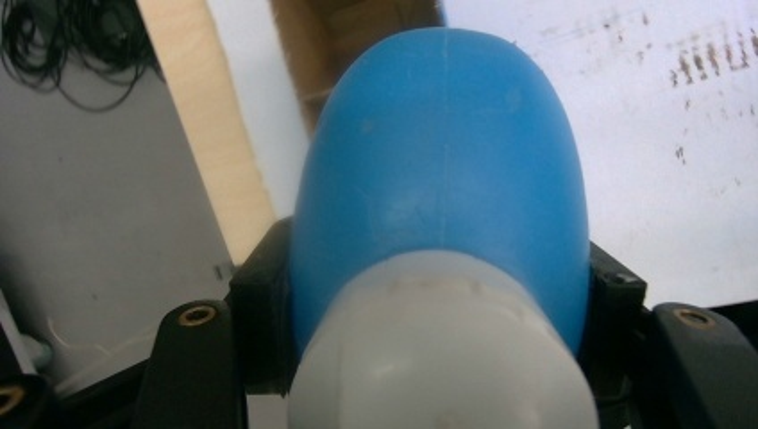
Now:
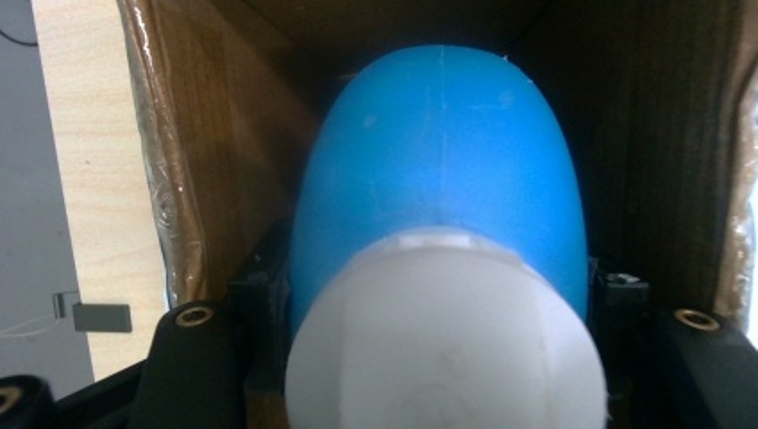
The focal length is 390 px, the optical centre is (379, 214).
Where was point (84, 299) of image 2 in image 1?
[235, 262]
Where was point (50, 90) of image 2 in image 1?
[194, 146]
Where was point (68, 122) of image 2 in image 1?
[207, 161]
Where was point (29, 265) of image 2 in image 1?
[140, 282]
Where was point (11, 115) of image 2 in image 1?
[100, 168]
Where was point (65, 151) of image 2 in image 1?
[208, 178]
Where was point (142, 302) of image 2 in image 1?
hidden
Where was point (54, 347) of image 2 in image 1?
hidden
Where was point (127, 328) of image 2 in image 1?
hidden
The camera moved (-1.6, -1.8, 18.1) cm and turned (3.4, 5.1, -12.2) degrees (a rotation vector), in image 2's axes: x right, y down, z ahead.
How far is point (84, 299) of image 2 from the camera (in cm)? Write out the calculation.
Same point in image 1: (235, 262)
Lens distortion: small
Corrected for the turn = (235, 262) rotated by (-3.4, -5.1, 12.2) degrees = (183, 251)
Parallax in x = 183 - 84 = 99 px
Pixels from centre = 183 - 379 = -196 px
Depth = (focal length * move right - pixels from centre * move ahead) / parallax = (390 * (-1.6) - (-196) * 18.1) / 99 = (-624 - (-3547.6)) / 99 = 2923.6 / 99 = 29.5 cm
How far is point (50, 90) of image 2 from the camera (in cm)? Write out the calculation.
Same point in image 1: (194, 146)
Lens distortion: small
Corrected for the turn = (194, 146) rotated by (-3.4, -5.1, 12.2) degrees = (169, 124)
Parallax in x = 169 - 50 = 119 px
Pixels from centre = 169 - 379 = -210 px
Depth = (focal length * move right - pixels from centre * move ahead) / parallax = (390 * (-1.6) - (-210) * 18.1) / 119 = (-624 - (-3801)) / 119 = 3177 / 119 = 26.7 cm
